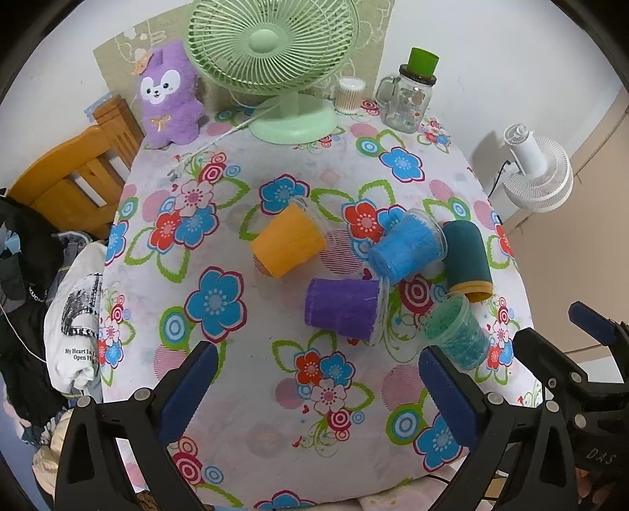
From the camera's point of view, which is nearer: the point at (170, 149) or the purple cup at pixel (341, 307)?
the purple cup at pixel (341, 307)
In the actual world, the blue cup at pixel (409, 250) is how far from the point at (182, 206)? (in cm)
33.7 cm
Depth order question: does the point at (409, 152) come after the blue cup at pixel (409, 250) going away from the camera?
yes
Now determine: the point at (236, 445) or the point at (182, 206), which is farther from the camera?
the point at (182, 206)
